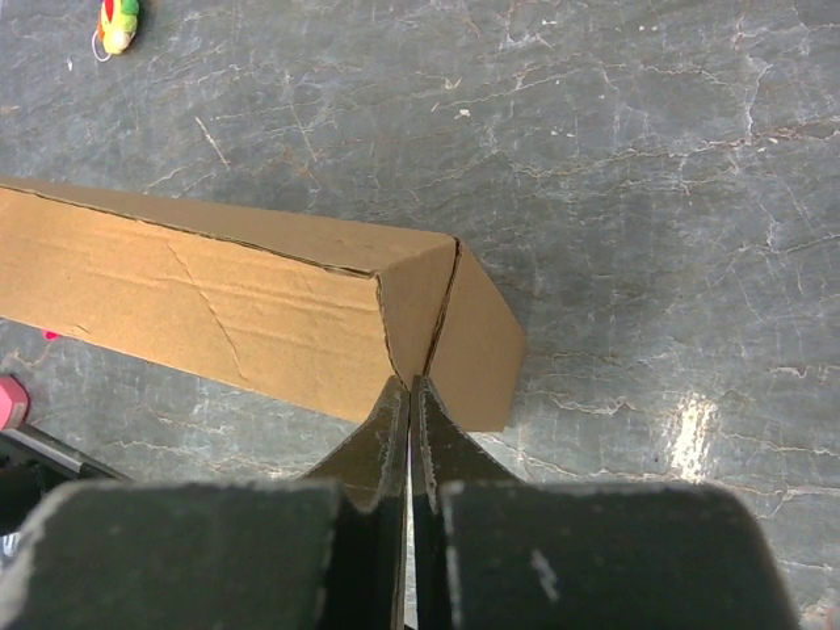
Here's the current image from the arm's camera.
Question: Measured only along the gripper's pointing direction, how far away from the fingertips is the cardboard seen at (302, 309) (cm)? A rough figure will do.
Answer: Moving straight along its axis, the tool tip reaches the level of the cardboard seen at (302, 309) after 3 cm.

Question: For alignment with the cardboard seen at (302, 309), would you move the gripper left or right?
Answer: Compared with the jaws, the cardboard seen at (302, 309) is off to the left.

